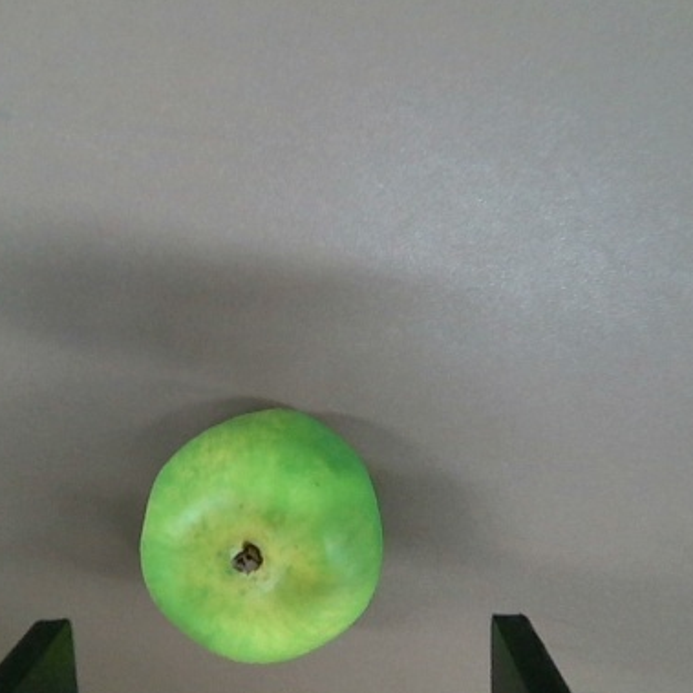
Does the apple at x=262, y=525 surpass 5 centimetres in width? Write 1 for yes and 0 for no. 1
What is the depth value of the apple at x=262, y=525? 19.7 centimetres
